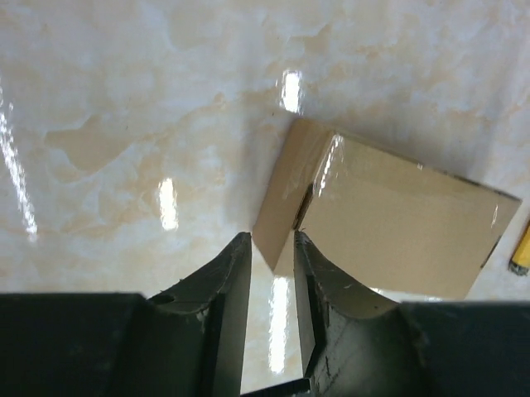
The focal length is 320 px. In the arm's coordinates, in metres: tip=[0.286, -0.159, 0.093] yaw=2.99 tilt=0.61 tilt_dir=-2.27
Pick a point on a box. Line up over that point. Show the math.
Box: pixel (411, 227)
Going straight down, the gripper lands at: (232, 187)
Gap right in the image ≈ 0.107 m
Gap up in the image ≈ -0.024 m
Image right, in the arm's axes = (cos(yaw), sin(yaw)) = (cos(2.99), sin(2.99)) = (-0.989, 0.151)
Image up, in the arm's axes = (-sin(yaw), cos(yaw)) = (-0.151, -0.989)
Move = gap right · image right + gap up · image up = 0.107 · (-0.989, 0.151) + (-0.024) · (-0.151, -0.989) = (-0.102, 0.040) m
Goal = tip + move = (0.286, -0.159) + (-0.102, 0.040) = (0.184, -0.119) m
Distance to move = √((-0.102)² + 0.040²) = 0.110 m
Lined up before the move (within 0.02 m)? 0.110 ≥ 0.02, so no
